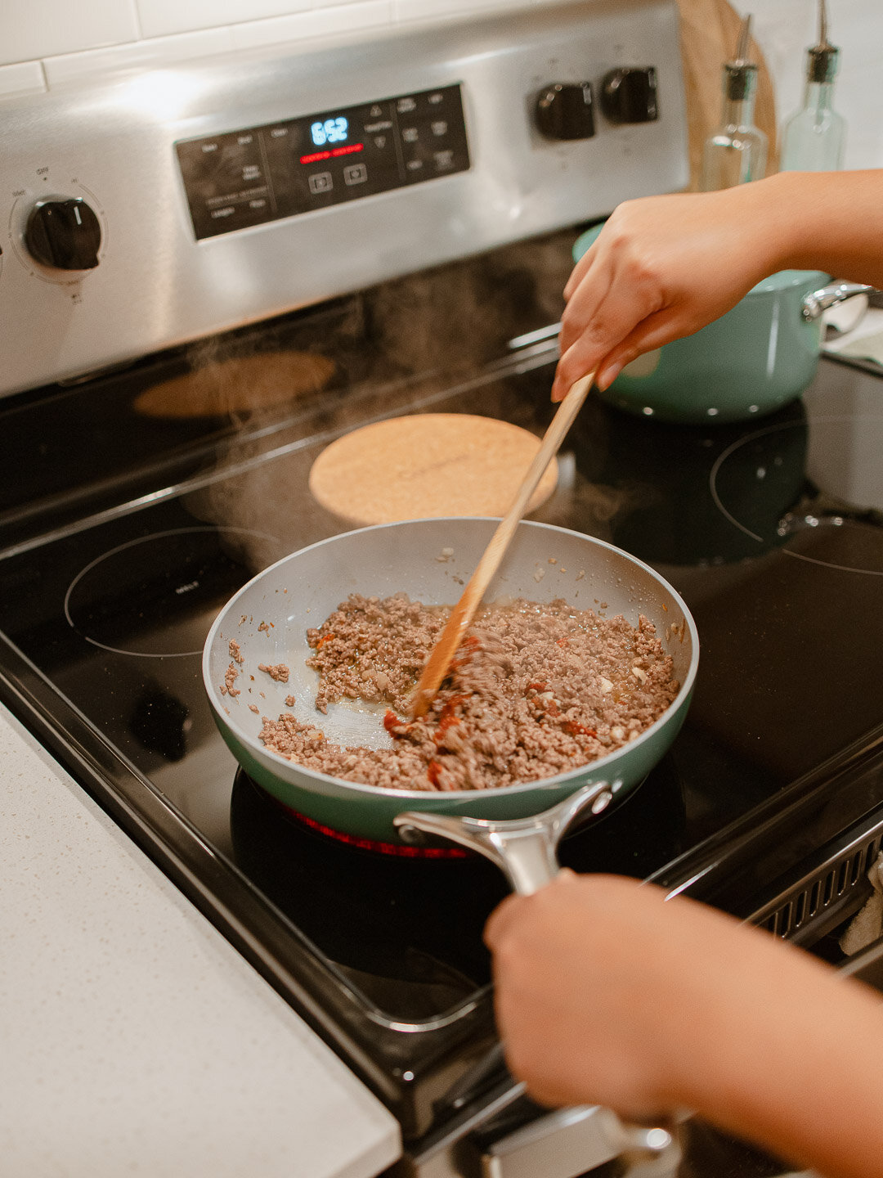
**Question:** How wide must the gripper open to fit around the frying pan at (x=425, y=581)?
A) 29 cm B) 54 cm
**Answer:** A)

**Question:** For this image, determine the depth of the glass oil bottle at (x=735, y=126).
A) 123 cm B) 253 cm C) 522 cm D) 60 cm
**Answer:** A)

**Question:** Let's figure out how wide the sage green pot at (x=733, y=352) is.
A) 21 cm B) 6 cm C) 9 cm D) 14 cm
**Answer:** A)

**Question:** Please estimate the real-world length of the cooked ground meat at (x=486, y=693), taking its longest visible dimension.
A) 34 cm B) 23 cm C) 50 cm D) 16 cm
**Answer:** B)

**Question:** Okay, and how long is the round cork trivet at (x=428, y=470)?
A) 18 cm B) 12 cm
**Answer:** A)

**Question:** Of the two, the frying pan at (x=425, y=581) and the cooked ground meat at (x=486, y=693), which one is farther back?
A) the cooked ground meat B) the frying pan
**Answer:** B)

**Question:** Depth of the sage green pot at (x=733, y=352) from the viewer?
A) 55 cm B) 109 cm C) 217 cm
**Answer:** B)

